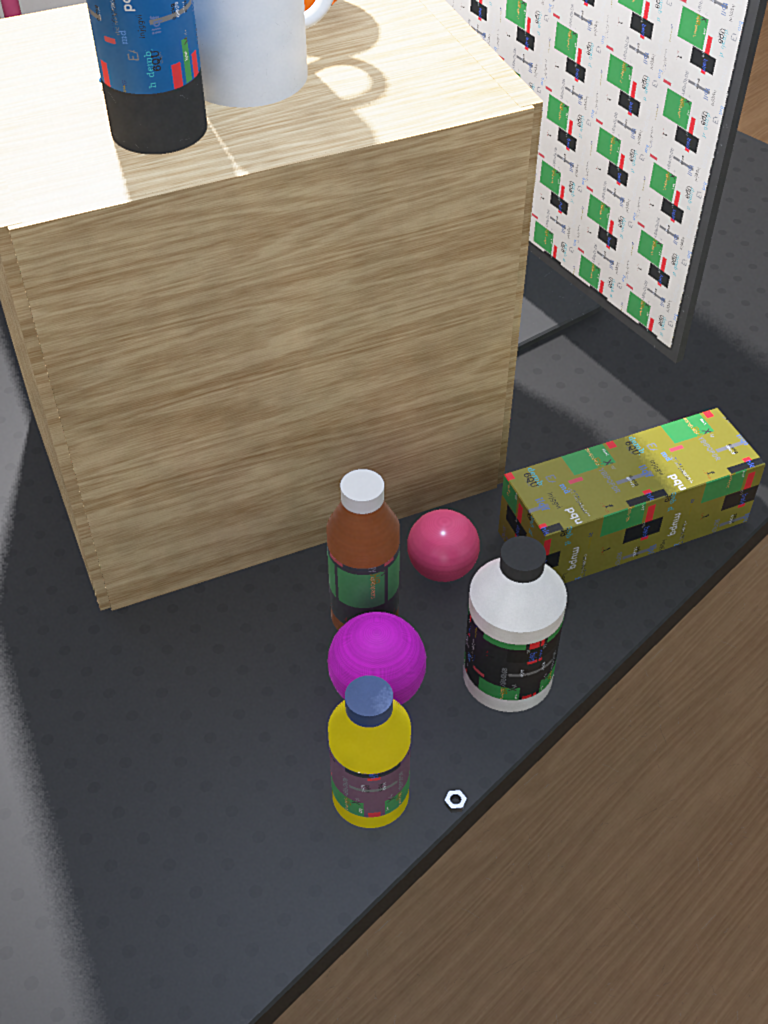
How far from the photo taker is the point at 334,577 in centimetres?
90.3

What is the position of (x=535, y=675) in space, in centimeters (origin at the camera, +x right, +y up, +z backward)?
(10.7, -11.5, -87.2)

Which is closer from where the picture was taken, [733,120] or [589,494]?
[733,120]

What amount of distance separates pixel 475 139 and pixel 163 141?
195 mm

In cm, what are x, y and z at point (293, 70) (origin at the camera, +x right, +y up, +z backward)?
(-5.7, 28.0, -78.5)

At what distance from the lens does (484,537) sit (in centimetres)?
101.3

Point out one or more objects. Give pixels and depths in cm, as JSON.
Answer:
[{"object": "ball", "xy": [443, 545], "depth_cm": 94.2}, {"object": "bottle", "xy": [514, 627], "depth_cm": 82.8}]

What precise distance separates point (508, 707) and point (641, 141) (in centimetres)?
44.2

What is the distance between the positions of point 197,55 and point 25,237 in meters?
0.15

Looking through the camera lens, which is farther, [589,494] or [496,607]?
[589,494]

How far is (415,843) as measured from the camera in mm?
832

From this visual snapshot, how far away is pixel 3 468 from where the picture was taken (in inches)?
41.94

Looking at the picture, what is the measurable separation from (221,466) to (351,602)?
0.14 m

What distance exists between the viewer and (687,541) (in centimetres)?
100.9

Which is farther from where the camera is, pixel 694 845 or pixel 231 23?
pixel 694 845

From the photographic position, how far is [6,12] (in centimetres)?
197.9

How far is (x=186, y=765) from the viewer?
0.87 metres

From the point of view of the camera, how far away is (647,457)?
3.203ft
